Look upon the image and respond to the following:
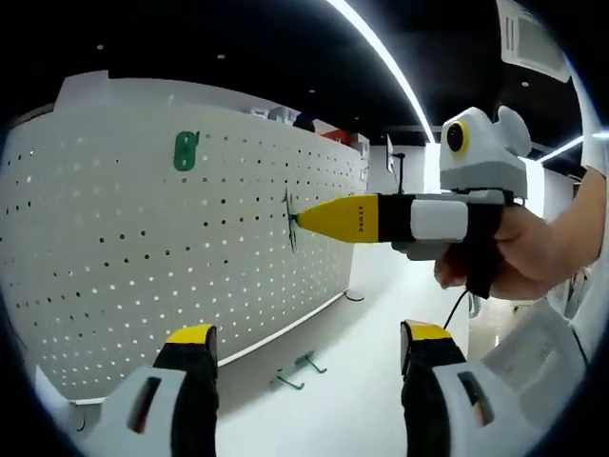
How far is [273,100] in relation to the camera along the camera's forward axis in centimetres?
289.8

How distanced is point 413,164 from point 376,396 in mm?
5928

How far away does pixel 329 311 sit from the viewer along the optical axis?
0.44 metres

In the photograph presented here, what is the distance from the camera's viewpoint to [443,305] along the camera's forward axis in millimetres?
438

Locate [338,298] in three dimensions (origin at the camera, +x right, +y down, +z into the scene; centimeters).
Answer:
(8.2, 17.1, 50.2)

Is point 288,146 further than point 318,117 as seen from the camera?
No

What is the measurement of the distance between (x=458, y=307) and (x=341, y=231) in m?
0.55

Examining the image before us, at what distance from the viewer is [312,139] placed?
326 millimetres

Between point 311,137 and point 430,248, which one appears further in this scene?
point 311,137

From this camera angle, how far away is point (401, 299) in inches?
19.17

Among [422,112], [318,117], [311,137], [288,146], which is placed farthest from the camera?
[318,117]

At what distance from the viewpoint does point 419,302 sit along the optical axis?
0.47 meters

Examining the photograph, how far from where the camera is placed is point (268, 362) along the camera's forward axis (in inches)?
11.09

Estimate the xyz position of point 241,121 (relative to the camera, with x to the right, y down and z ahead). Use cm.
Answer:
(-8.4, -14.2, 22.0)

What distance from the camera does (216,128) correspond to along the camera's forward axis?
0.651ft

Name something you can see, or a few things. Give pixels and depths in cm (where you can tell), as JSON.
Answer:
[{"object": "green hook", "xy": [290, 219]}, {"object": "tabletop", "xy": [381, 324], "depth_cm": 39.0}, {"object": "pegboard", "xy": [142, 248], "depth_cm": 16.0}]

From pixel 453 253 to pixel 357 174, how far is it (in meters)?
0.38
